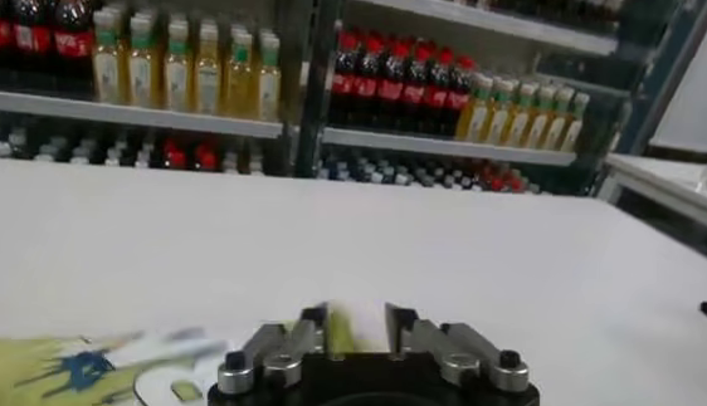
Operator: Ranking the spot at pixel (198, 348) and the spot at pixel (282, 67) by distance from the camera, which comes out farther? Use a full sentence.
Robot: Of the pair the spot at pixel (198, 348) and the spot at pixel (282, 67), the one farther out is the spot at pixel (282, 67).
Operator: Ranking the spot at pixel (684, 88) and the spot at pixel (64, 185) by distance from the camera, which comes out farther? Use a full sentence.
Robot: Of the pair the spot at pixel (684, 88) and the spot at pixel (64, 185), the one farther out is the spot at pixel (684, 88).
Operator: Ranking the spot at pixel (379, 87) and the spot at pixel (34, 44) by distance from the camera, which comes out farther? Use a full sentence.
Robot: Of the pair the spot at pixel (379, 87) and the spot at pixel (34, 44), the one farther out is the spot at pixel (379, 87).
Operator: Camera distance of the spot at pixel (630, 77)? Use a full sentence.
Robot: In this image, the depth of the spot at pixel (630, 77) is roughly 126.8 cm.
